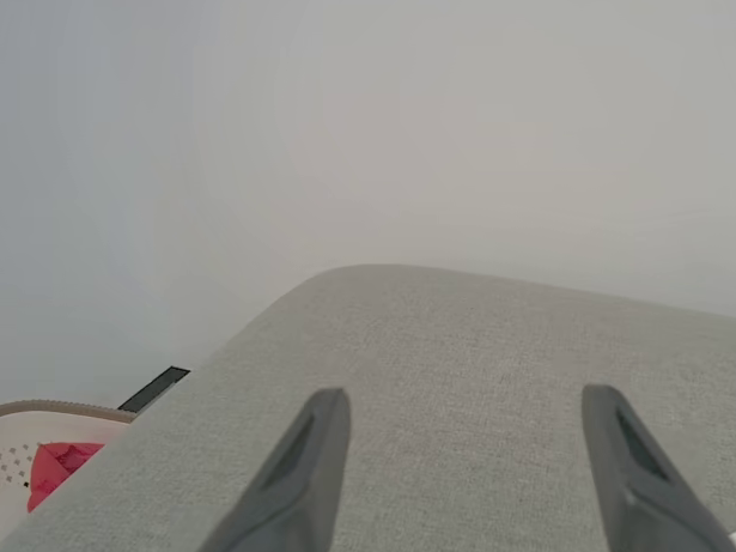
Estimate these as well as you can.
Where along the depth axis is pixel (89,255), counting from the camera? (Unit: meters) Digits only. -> 0.812
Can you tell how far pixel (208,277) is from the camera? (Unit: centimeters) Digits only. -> 89.6
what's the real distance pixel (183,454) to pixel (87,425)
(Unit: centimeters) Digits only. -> 47.5
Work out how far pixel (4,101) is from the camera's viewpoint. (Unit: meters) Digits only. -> 0.665
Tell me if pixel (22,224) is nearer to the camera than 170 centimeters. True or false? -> True
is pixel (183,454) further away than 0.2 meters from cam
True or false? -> True
